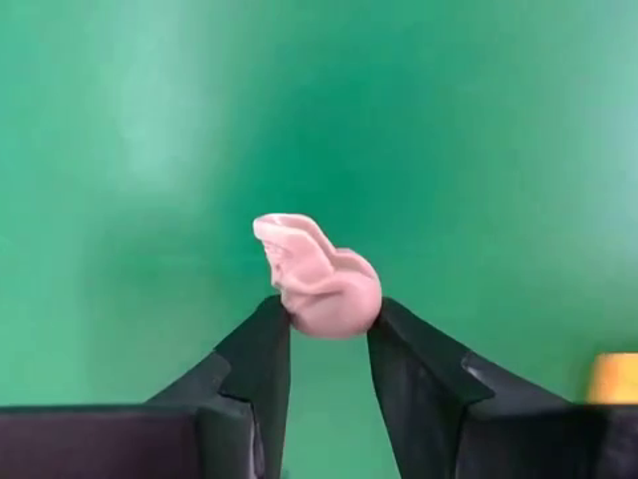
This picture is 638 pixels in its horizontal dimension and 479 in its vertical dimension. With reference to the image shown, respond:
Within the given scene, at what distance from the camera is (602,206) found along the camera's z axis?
5.41 inches

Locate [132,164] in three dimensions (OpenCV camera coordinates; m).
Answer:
(-0.048, -0.019, 0.107)

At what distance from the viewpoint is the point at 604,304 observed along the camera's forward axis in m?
0.14

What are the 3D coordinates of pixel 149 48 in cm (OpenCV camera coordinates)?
(-4.2, -4.7, 10.4)

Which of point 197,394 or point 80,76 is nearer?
point 197,394

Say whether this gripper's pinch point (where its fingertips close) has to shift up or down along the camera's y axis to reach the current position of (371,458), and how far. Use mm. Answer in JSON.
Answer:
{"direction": "down", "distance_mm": 49}

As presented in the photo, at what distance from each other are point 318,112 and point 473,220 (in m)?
0.06

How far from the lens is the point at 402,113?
0.392 ft

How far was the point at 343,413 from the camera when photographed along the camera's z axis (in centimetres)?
13.1

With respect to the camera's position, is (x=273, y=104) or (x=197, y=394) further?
(x=273, y=104)

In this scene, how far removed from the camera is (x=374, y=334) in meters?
0.10

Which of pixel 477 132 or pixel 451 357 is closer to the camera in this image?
pixel 451 357

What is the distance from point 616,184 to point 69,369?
169 millimetres

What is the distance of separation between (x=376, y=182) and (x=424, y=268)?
0.03 metres

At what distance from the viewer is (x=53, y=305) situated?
0.11m

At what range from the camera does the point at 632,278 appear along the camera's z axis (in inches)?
5.66

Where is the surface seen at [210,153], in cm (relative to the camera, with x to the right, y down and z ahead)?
(-2.8, -2.2, 11.1)

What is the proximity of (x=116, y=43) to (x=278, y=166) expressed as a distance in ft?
0.16

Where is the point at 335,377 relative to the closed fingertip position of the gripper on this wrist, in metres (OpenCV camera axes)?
(0.002, 0.021, 0.019)

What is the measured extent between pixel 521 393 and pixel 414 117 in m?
0.08

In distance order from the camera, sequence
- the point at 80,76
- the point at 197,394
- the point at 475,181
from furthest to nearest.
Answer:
the point at 475,181
the point at 80,76
the point at 197,394

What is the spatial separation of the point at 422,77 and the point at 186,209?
7.3cm

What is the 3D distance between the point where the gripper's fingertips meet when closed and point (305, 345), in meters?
0.02

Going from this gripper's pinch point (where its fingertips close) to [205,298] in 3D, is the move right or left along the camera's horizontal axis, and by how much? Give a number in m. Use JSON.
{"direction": "left", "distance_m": 0.034}

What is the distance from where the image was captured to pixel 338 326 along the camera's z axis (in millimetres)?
95

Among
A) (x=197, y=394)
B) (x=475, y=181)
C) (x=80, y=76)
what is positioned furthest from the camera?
(x=475, y=181)

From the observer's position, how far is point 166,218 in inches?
4.39
